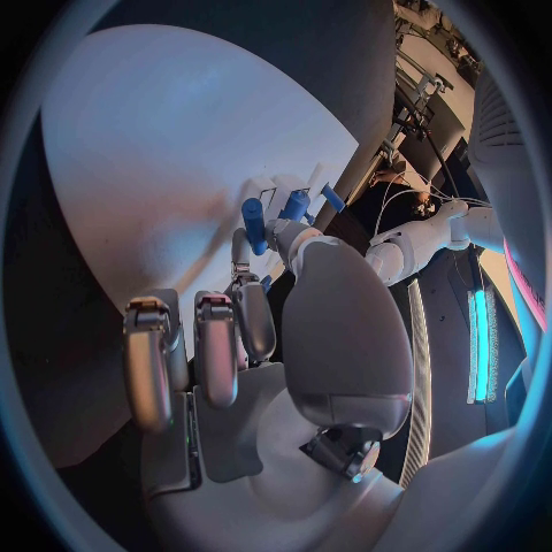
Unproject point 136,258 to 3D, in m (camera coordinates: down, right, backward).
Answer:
(-0.008, -0.076, -0.067)

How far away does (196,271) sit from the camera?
126mm

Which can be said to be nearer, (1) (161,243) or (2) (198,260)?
(1) (161,243)

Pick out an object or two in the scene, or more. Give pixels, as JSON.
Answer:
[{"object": "small blue peg", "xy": [253, 222]}]

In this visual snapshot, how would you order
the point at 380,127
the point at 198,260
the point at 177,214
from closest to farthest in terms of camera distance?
the point at 177,214
the point at 198,260
the point at 380,127

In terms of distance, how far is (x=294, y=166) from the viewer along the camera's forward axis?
137 millimetres

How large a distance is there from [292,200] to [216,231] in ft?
0.23

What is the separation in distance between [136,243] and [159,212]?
0.061 ft

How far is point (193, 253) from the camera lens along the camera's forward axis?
10.9 centimetres

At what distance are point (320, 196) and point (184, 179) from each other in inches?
8.95

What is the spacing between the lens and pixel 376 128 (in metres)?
0.27

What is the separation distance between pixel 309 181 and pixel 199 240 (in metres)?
0.15

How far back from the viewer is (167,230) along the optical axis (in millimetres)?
77

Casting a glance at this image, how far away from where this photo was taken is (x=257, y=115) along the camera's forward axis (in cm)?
7.2

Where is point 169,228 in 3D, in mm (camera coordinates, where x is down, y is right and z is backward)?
(-22, -60, -77)

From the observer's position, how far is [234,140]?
74 mm

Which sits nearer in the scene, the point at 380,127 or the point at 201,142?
the point at 201,142

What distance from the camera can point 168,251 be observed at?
3.40 inches
